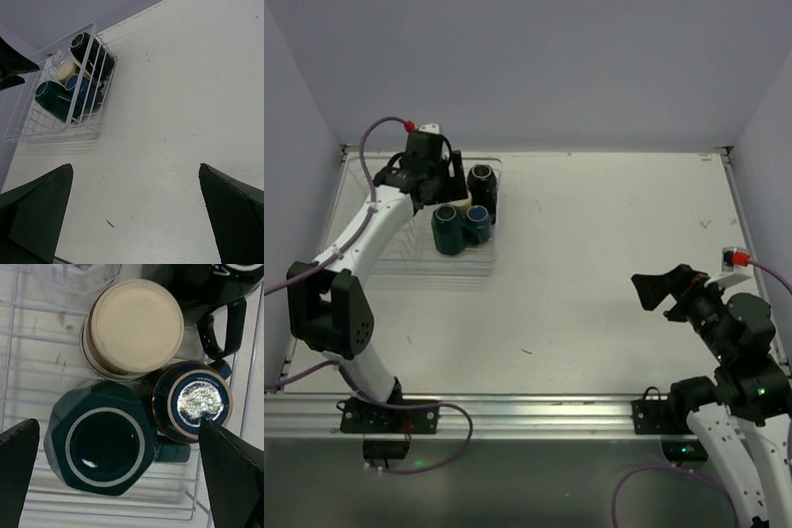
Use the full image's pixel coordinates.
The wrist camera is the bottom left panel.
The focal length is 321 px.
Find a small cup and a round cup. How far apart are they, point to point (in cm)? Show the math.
Small cup: pixel (192, 401), depth ≈ 23.1 cm
Round cup: pixel (134, 327), depth ≈ 21.6 cm
Offset across the image ≈ 6.5 cm
Depth offset = 23.1 - 21.6 = 1.5 cm
Straight-line distance = sqrt(offset across the image^2 + depth offset^2) = sqrt(6.5^2 + 1.5^2) = 6.7 cm
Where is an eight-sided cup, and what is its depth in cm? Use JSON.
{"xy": [102, 448], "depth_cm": 18.7}
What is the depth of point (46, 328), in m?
0.307
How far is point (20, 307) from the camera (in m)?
0.303
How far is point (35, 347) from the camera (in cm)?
30.8
